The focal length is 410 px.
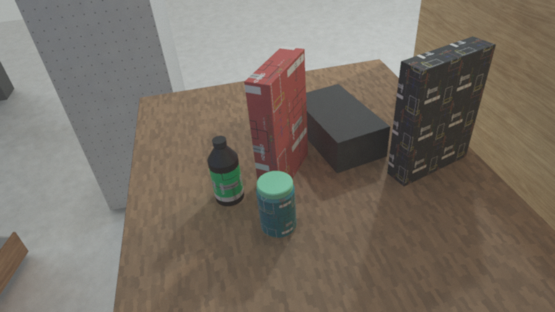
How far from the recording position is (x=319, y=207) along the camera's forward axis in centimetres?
90.7

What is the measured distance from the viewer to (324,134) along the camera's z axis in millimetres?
993

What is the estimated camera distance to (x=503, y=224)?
0.832 meters

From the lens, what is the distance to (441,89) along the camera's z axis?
2.695ft

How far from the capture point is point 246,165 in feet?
3.430

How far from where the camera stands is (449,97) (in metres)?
0.848

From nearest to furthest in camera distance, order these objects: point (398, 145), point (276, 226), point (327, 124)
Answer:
1. point (276, 226)
2. point (398, 145)
3. point (327, 124)

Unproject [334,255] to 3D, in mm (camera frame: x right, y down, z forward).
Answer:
(112, 196, 801)

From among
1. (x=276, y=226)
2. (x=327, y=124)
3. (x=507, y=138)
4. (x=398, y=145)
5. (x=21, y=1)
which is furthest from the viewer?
(x=21, y=1)

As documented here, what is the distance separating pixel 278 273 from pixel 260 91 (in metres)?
0.351

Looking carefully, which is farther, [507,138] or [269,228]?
[507,138]

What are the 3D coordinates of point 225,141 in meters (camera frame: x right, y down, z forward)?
(-0.109, -0.031, 0.856)

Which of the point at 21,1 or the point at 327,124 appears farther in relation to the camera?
the point at 21,1

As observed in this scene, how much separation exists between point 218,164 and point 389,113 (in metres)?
0.579

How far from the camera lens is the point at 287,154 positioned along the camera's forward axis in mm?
926

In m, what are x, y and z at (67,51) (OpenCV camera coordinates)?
(-0.802, -0.401, 1.548)

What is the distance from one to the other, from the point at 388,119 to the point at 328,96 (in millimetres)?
196

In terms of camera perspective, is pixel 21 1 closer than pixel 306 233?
No

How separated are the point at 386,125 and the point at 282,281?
454 millimetres

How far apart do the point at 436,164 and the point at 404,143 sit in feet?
0.447

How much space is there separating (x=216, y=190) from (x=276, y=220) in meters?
0.179

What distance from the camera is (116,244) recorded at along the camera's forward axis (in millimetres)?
1861

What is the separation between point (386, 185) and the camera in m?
0.949
